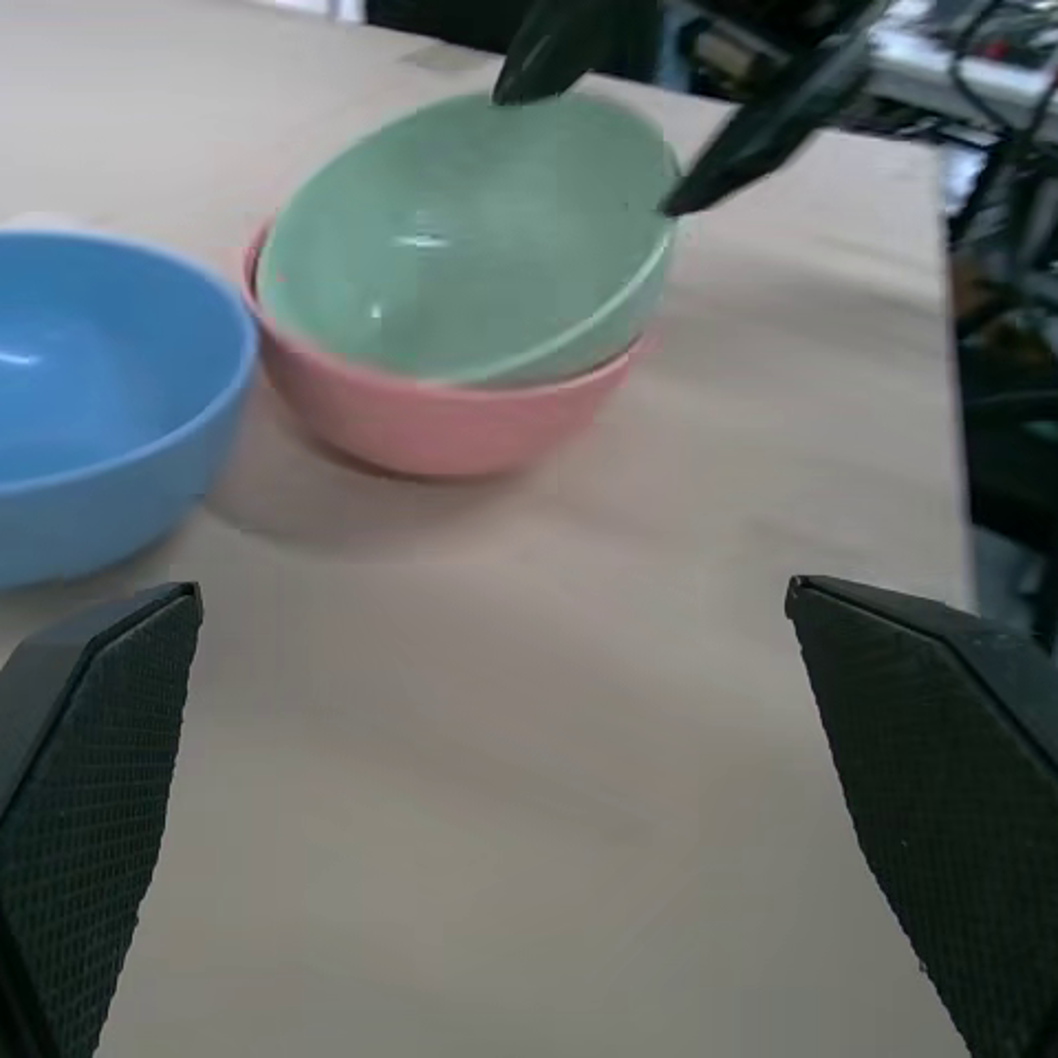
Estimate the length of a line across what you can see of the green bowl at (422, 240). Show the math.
Real span ≈ 12.7 cm
Edges: (270, 240), (673, 240)
Span in pixels = 673 - 270 = 403 px
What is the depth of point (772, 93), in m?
0.25
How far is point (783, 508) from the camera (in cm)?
29.2
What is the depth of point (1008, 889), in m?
0.07
